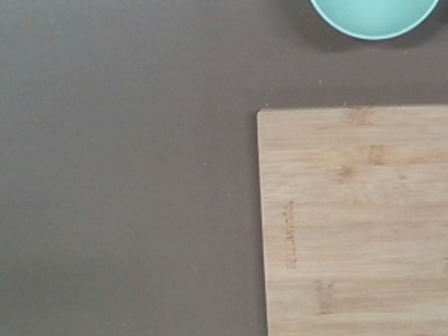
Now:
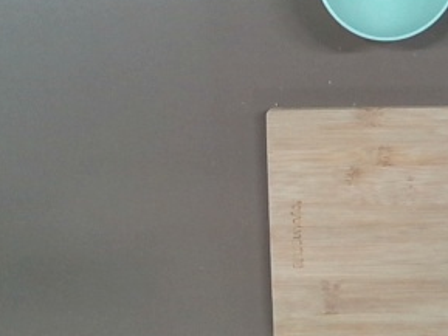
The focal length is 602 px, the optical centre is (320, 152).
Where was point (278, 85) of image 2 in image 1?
[268, 86]
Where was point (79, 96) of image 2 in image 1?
[70, 99]
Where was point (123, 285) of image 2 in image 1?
[117, 288]
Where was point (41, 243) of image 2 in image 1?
[34, 247]
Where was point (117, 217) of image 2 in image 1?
[109, 220]
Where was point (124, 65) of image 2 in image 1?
[114, 68]
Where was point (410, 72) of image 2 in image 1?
[400, 70]
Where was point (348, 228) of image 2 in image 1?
[340, 227]
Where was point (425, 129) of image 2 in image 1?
[416, 127]
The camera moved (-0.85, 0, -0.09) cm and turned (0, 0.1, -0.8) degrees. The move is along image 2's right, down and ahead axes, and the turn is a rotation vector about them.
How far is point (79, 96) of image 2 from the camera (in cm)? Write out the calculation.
Match in image 1: (70, 99)
Lens distortion: small
Without the rotation = (70, 99) rotated by (0, -0.1, 0.8) degrees = (70, 95)
Disparity in x = 70 − 79 = -9 px, too small to triangulate
Depth by eye ≈ 57.0 cm
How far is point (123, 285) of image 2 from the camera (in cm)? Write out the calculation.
Match in image 1: (117, 288)
Lens distortion: small
Without the rotation = (117, 288) rotated by (0, -0.1, 0.8) degrees = (114, 285)
Disparity in x = 114 − 123 = -9 px, too small to triangulate
Depth by eye ≈ 60.4 cm
